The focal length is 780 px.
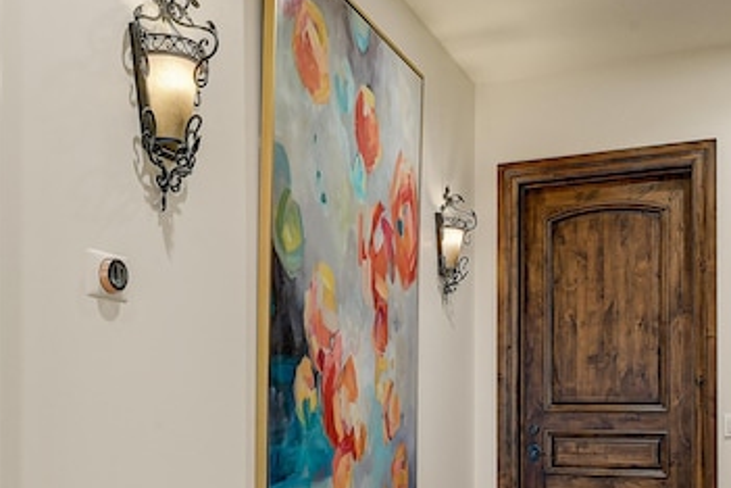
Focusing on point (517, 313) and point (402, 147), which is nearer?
point (402, 147)

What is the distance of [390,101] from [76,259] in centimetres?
181

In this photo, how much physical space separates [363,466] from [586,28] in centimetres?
233

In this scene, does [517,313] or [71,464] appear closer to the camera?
[71,464]

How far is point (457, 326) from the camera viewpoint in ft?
13.3

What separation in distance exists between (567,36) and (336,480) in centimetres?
245

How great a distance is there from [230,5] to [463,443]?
2587mm

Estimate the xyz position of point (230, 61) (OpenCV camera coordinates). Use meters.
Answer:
(-0.37, -0.51, 2.31)

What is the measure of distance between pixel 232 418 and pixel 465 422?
213cm

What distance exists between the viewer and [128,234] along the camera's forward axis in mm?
1919

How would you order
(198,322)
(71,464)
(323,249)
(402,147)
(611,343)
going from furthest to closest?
(611,343) > (402,147) > (323,249) > (198,322) > (71,464)

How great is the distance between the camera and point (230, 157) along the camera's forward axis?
7.52ft

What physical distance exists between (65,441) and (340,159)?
1448mm

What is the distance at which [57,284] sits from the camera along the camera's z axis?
1.70 meters

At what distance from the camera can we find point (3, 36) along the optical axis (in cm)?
165

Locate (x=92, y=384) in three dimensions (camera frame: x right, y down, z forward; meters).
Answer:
(-0.60, 0.31, 1.77)

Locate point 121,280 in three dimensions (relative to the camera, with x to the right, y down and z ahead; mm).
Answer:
(-553, 88, 1860)

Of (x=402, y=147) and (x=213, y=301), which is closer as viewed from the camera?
(x=213, y=301)

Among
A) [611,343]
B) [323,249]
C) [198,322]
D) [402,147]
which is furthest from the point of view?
[611,343]

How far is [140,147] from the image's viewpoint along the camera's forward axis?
77.6 inches

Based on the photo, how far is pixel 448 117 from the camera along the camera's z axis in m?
4.11

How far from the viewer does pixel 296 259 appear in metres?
2.53

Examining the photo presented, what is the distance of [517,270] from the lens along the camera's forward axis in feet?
14.0
